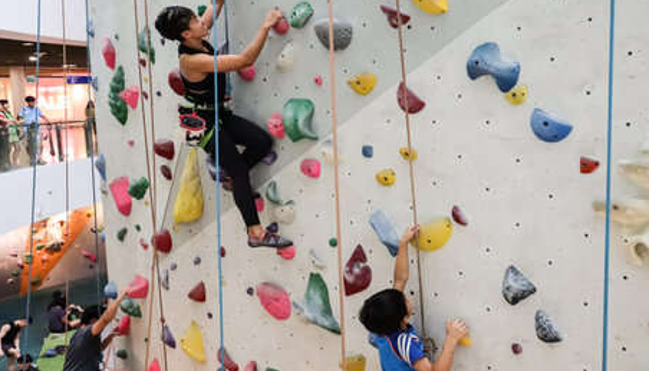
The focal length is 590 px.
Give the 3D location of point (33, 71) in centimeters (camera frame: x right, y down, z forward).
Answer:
(-678, -267, 1368)

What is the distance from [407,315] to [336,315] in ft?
1.34

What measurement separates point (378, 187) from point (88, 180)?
7.67 metres

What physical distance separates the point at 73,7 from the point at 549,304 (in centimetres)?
824

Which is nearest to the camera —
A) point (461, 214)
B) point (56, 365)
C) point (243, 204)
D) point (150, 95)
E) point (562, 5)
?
point (562, 5)

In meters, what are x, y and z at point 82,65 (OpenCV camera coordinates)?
(-6.02, -2.99, 14.59)

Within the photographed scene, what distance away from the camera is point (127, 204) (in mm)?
2884

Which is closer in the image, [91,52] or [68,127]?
[91,52]

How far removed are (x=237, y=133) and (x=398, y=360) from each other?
3.13 ft

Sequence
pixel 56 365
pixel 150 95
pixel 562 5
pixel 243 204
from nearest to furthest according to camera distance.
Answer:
pixel 562 5
pixel 243 204
pixel 150 95
pixel 56 365

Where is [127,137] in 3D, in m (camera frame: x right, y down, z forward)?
(-0.95, -0.23, 2.85)

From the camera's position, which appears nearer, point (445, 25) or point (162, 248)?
point (445, 25)

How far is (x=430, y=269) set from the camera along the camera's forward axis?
1.80 meters

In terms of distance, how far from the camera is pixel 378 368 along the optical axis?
6.53ft

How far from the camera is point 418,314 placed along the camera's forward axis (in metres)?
1.84

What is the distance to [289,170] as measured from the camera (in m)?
2.14

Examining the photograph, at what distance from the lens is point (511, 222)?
1.61 meters

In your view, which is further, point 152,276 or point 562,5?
point 152,276

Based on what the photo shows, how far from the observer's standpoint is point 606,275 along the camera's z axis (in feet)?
4.00

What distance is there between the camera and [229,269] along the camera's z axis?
245 cm

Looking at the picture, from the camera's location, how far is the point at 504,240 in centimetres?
164

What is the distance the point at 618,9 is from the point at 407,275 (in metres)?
0.93

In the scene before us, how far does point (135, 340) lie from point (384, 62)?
2.09m
